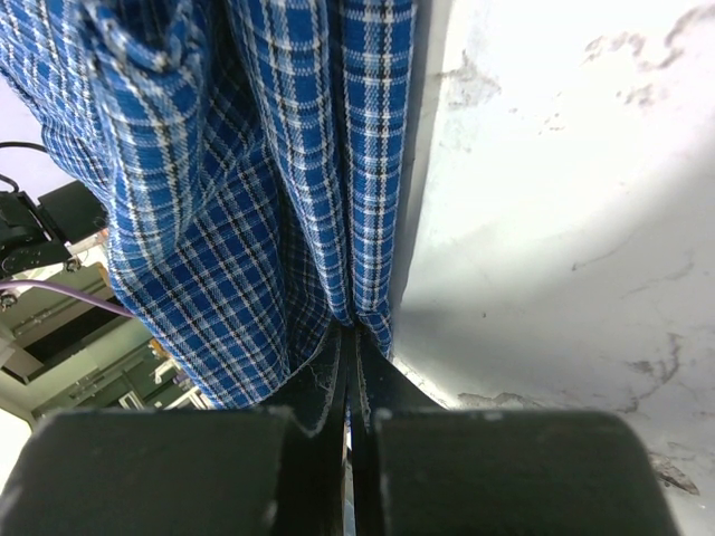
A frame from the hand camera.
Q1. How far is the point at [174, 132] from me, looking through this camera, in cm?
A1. 6.8 cm

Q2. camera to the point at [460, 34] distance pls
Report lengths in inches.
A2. 2.4 in

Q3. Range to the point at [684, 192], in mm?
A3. 52 mm

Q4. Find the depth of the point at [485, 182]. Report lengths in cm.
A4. 7.4 cm

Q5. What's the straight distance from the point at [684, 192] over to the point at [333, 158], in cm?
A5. 5.5 cm

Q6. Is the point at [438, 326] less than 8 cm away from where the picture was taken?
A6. nope

